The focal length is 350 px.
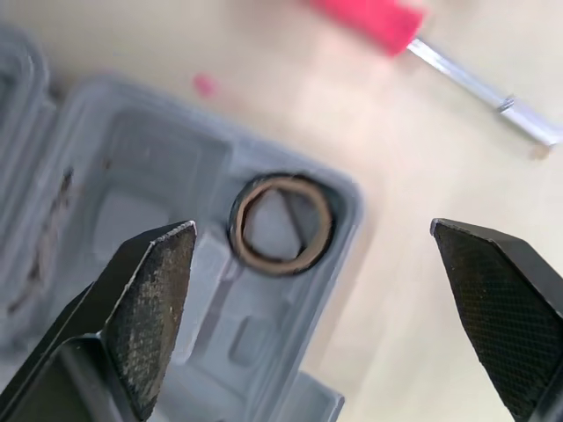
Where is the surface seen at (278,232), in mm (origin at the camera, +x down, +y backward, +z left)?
(9, -141, 2)

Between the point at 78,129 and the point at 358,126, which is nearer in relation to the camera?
the point at 78,129

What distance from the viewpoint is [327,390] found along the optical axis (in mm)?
142

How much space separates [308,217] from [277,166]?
2.4cm

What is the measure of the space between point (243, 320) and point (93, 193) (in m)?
0.08

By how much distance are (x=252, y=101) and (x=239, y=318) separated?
9.0 centimetres

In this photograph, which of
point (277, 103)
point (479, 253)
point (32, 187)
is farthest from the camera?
point (277, 103)

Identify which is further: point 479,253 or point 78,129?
point 78,129

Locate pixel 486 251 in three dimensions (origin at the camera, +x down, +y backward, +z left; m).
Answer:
(0.009, -0.075, -0.045)

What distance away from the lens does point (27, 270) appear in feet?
0.42

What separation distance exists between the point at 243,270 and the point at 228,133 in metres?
0.06

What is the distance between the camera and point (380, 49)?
0.492 ft

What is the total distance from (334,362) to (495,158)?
0.400 feet

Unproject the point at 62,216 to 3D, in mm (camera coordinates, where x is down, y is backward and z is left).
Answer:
(2, -134, 86)

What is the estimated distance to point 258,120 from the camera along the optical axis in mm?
145

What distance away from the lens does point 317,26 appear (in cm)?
14.6

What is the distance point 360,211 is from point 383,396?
8.9 cm

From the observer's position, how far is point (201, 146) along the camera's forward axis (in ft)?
0.45

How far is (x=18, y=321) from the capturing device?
132 millimetres

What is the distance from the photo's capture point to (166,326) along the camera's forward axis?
0.08m

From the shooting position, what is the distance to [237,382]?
144 millimetres

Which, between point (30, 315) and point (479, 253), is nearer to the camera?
point (479, 253)

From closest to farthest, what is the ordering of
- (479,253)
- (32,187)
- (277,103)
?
(479,253), (32,187), (277,103)
